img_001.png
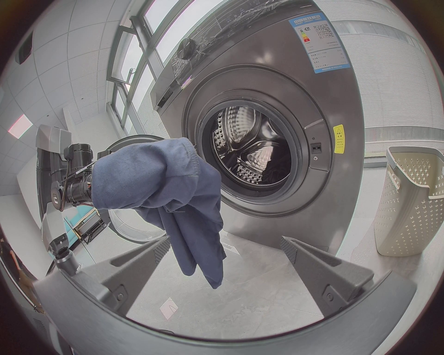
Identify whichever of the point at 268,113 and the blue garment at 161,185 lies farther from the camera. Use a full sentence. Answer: Comparing how far the point at 268,113 and the blue garment at 161,185 are from the camera, the farther is the point at 268,113.
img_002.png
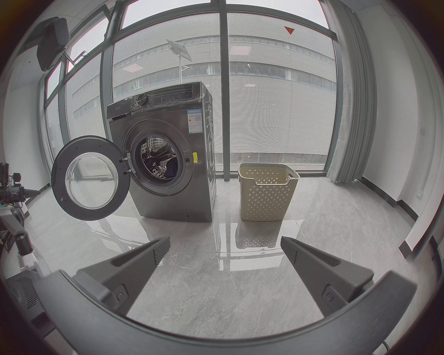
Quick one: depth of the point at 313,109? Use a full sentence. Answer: The depth at the point at 313,109 is 1065 millimetres.
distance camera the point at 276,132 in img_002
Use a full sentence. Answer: Along the camera's viewing axis, the point at 276,132 in img_002 is 1214 millimetres out.
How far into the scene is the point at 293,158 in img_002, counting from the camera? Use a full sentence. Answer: Along the camera's viewing axis, the point at 293,158 in img_002 is 1359 millimetres out.
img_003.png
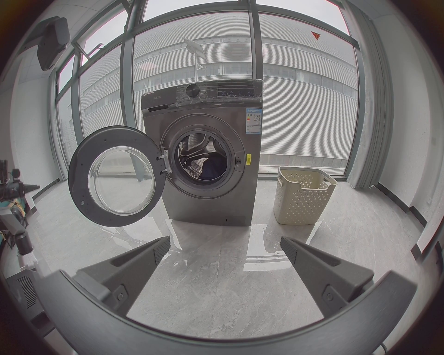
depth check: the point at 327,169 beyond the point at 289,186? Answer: yes
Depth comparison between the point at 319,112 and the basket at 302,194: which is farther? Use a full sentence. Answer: Of the point at 319,112 and the basket at 302,194, the one sitting further away is the point at 319,112.
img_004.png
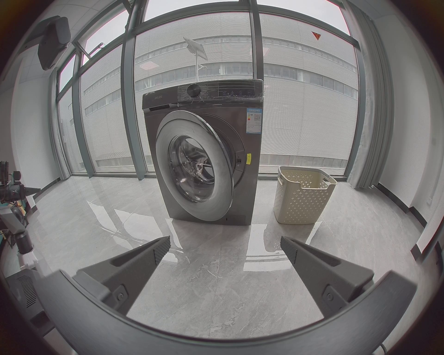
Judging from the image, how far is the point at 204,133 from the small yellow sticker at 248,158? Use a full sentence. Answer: The distance of the point at 204,133 from the small yellow sticker at 248,158 is about 290 millimetres.
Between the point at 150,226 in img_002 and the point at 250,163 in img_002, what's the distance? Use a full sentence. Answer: The point at 150,226 in img_002 and the point at 250,163 in img_002 sit about 877 millimetres from each other.
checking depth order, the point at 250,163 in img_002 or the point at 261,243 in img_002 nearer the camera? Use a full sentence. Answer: Of the point at 250,163 in img_002 and the point at 261,243 in img_002, the lower depth value goes to the point at 261,243 in img_002.
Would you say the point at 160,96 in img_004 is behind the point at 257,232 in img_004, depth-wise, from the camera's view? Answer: no
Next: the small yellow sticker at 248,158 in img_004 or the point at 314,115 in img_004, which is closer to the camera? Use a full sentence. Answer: When the small yellow sticker at 248,158 in img_004 and the point at 314,115 in img_004 are compared by distance to the camera, the closer is the small yellow sticker at 248,158 in img_004.
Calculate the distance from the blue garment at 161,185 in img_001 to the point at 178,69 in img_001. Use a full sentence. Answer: The direct distance between the blue garment at 161,185 in img_001 and the point at 178,69 in img_001 works out to 333 millimetres.
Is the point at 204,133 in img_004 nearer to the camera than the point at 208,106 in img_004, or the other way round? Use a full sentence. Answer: For the point at 208,106 in img_004 versus the point at 204,133 in img_004, closer to the camera is the point at 204,133 in img_004.
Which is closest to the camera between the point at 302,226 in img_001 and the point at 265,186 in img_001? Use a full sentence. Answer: In the comparison between the point at 302,226 in img_001 and the point at 265,186 in img_001, the closer to the camera is the point at 302,226 in img_001.
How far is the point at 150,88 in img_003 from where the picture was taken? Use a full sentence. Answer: The point at 150,88 in img_003 sits 1057 millimetres from the camera.
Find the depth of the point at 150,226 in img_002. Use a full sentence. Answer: In camera coordinates, the point at 150,226 in img_002 has a depth of 767 millimetres.
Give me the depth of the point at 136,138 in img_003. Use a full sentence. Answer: By my estimate, the point at 136,138 in img_003 is 435 millimetres from the camera.
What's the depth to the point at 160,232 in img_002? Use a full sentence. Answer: The distance from the camera to the point at 160,232 in img_002 comes out to 726 millimetres.
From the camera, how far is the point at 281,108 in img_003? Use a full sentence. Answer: The z-distance from the camera to the point at 281,108 in img_003 is 1028 millimetres.
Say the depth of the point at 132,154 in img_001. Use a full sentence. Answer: The camera is separated from the point at 132,154 in img_001 by 122 millimetres.
